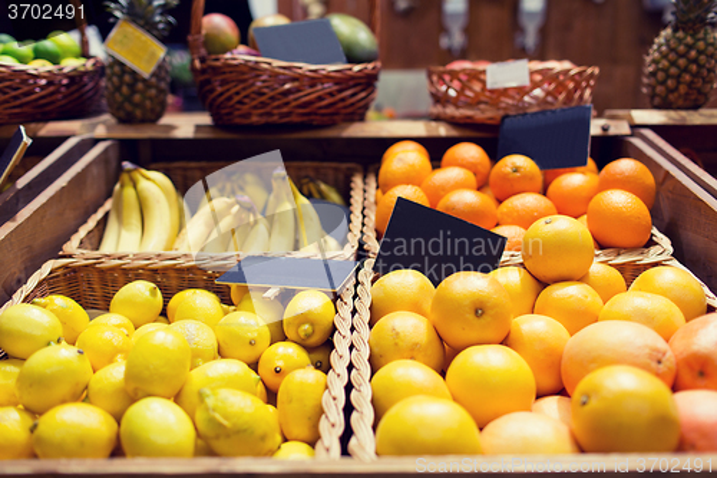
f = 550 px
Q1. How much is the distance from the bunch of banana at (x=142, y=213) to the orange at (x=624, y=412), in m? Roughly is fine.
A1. 0.74m

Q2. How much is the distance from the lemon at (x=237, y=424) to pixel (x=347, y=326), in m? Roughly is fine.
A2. 0.17m

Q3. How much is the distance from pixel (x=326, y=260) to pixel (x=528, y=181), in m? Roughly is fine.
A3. 0.32m

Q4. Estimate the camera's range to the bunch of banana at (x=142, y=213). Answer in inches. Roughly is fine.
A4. 35in

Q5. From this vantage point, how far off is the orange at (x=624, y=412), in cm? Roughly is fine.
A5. 41cm

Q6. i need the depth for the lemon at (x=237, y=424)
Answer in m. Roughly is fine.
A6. 0.45m

